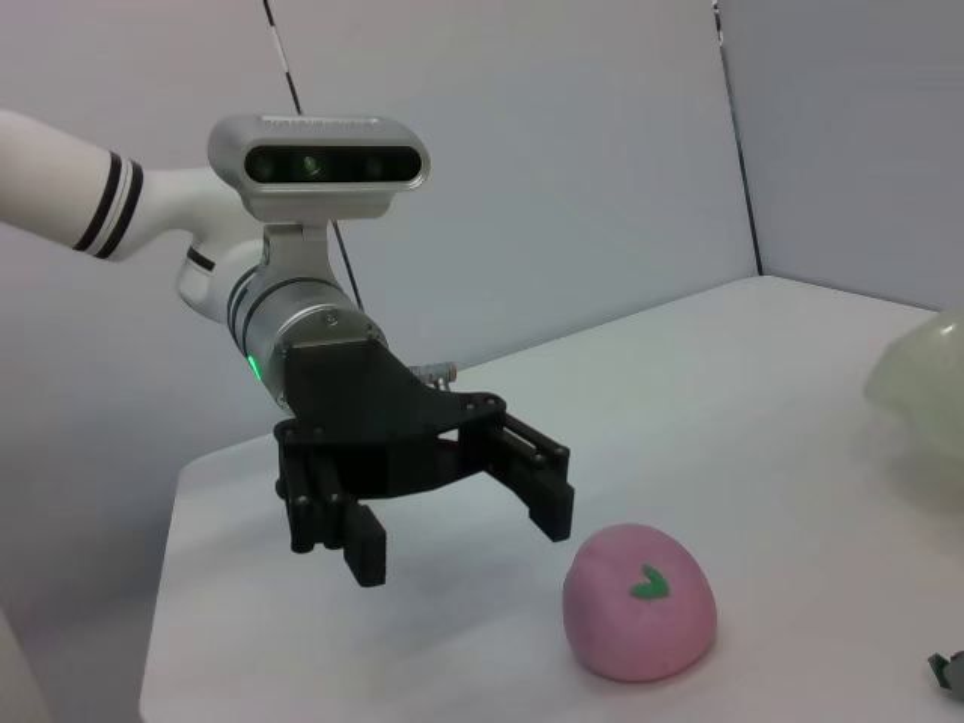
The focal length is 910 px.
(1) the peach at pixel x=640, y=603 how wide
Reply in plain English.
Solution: The peach at pixel x=640, y=603 is approximately 6.3 centimetres in width.
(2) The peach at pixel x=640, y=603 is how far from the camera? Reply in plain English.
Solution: The camera sees the peach at pixel x=640, y=603 at a depth of 37.8 centimetres.
